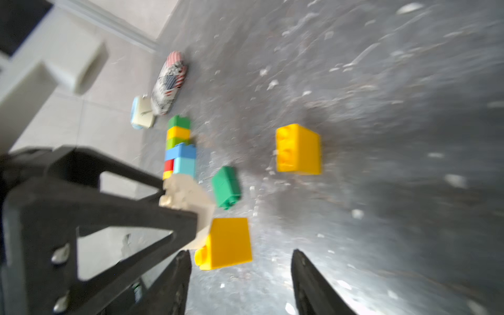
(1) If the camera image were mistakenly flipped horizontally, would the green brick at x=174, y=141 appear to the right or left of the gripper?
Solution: right
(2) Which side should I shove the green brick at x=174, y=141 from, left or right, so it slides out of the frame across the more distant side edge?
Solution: left
